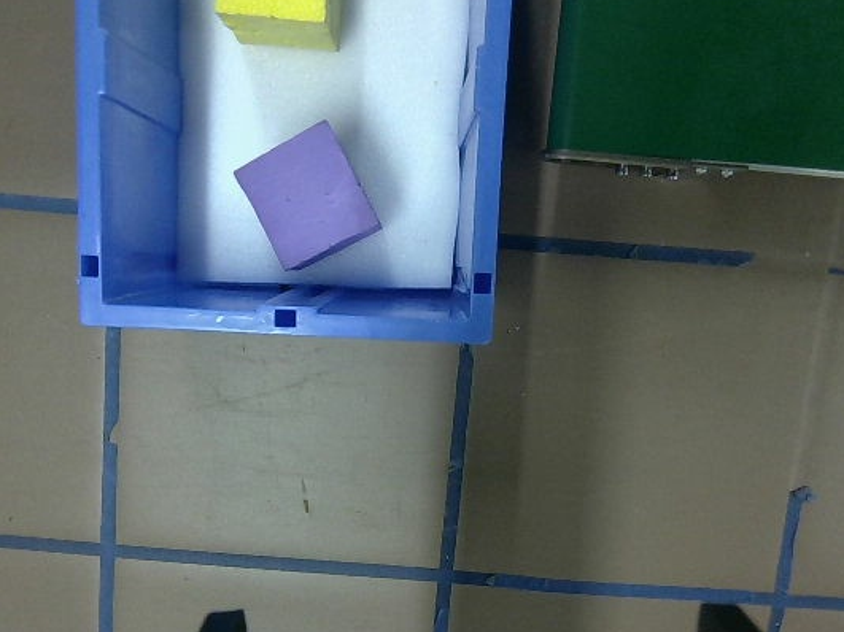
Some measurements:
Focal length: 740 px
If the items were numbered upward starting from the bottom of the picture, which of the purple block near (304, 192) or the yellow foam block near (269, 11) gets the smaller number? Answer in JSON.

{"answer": "the purple block"}

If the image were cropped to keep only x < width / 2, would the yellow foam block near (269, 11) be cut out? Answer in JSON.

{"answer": "no"}

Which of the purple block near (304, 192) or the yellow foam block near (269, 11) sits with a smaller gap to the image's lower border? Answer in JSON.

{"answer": "the purple block"}

